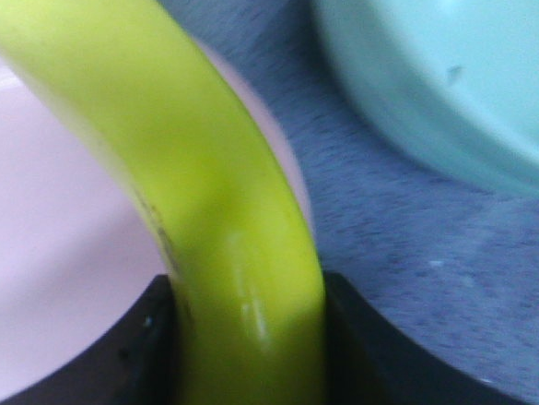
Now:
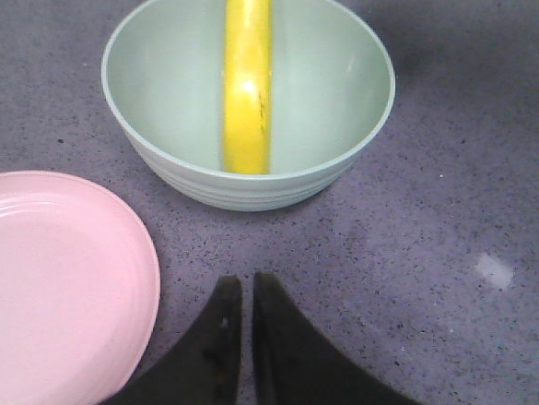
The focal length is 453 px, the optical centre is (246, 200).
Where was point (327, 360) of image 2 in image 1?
on the gripper
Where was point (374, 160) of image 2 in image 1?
out of view
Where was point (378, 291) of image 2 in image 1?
out of view
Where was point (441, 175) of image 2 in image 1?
out of view
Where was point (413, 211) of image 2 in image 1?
out of view
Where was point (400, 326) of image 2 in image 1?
out of view
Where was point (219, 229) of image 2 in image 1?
[389, 187]
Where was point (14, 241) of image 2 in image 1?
[65, 141]
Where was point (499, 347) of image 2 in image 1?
out of view
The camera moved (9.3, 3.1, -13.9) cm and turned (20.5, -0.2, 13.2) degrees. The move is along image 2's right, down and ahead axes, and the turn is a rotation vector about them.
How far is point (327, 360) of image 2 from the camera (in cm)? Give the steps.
Same point in image 1: it moves with the camera, so can't triangulate
Depth: about 7.3 cm
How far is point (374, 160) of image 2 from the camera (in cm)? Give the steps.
Same point in image 1: out of view, so can't triangulate
Depth: about 39.1 cm
